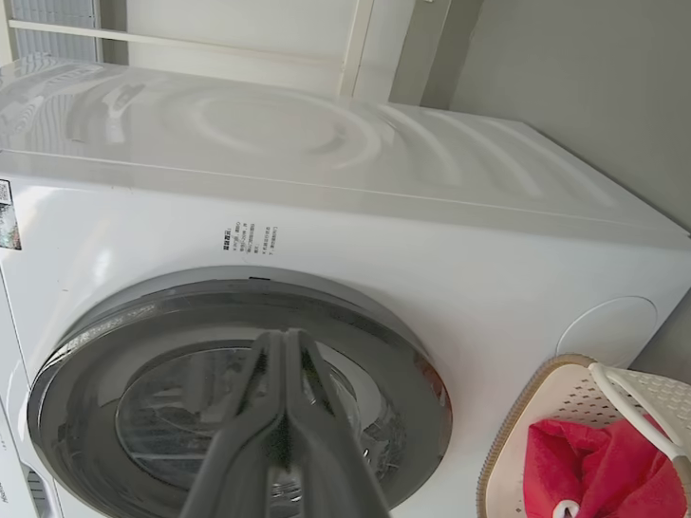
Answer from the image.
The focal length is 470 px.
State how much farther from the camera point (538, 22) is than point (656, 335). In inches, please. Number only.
13.5
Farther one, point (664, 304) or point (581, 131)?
point (581, 131)
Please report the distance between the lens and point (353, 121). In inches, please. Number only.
25.9
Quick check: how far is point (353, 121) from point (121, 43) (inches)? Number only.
34.2
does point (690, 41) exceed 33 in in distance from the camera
No
